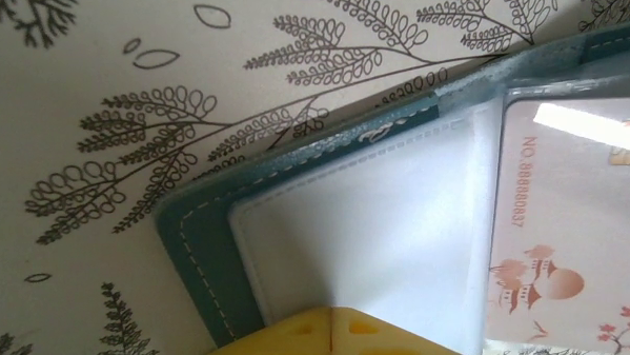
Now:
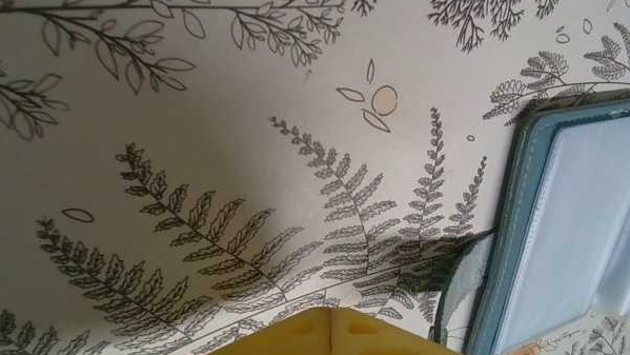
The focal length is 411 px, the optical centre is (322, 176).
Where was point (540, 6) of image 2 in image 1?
[24, 25]
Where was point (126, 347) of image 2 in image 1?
out of view
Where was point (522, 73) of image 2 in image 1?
[85, 147]
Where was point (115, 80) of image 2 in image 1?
out of view
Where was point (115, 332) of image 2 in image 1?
out of view
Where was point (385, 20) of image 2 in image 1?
out of view
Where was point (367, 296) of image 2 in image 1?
out of view
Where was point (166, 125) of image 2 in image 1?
out of view
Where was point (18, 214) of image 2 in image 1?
out of view
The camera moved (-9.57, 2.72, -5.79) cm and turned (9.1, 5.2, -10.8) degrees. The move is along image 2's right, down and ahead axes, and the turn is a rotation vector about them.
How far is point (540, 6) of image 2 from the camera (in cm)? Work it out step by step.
Same point in image 1: (24, 25)
Lens distortion: small
With the camera's turn undone = (24, 25) rotated by (-9.1, -5.2, 10.8) degrees = (11, 31)
Disparity in x = 11 - 540 = -529 px
Pixels from centre = 11 - 322 = -311 px
Depth = (focal length * move right - pixels from centre * move ahead) / disparity = (411 * (-9.57) - (-311) * (-5.79)) / (-529) = (-3933.27 - 1800.69) / (-529) = -5733.96 / (-529) = 10.8 cm
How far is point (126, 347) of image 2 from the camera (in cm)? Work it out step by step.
Same point in image 1: out of view, so can't triangulate
Depth by eye: about 9.1 cm
